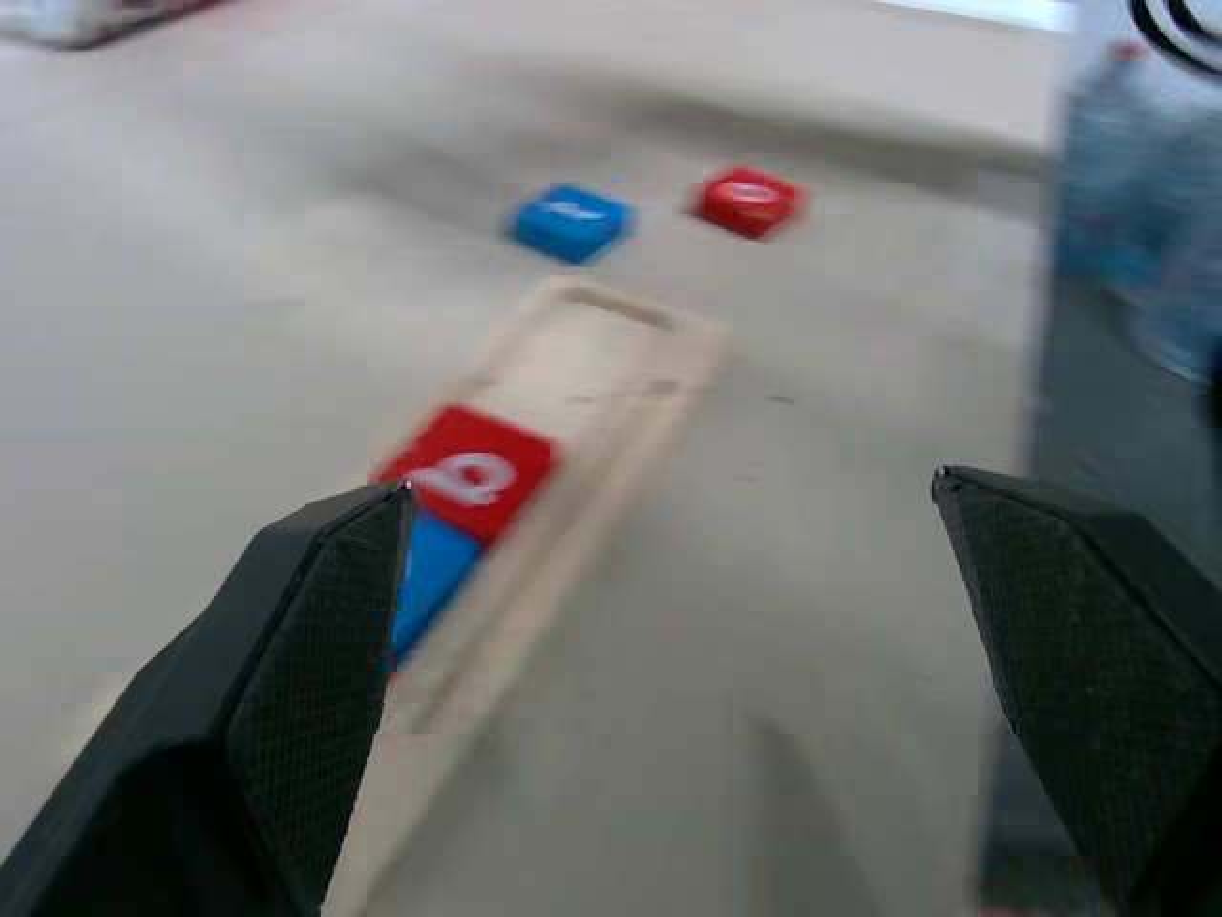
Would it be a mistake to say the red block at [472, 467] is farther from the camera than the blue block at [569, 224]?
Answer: yes
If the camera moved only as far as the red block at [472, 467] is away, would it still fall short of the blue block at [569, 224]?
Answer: yes
